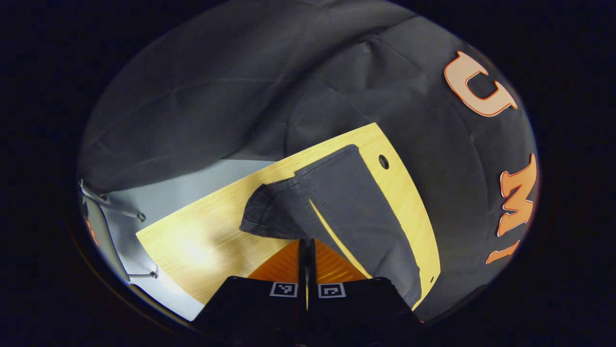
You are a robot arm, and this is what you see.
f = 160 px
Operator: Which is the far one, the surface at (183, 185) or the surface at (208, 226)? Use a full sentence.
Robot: Between the surface at (183, 185) and the surface at (208, 226), the more distant from the lens is the surface at (183, 185).
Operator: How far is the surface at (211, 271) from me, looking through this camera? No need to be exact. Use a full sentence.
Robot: The camera is separated from the surface at (211, 271) by 15 cm.
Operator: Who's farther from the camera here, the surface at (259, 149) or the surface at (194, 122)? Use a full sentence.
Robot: Looking at the surface at (259, 149) and the surface at (194, 122), the one further back is the surface at (259, 149).
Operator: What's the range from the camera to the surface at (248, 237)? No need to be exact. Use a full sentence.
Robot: The camera is separated from the surface at (248, 237) by 20 cm.
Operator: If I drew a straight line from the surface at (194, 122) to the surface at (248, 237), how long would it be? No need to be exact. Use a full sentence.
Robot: As the crow flies, the surface at (194, 122) to the surface at (248, 237) is 51 cm.
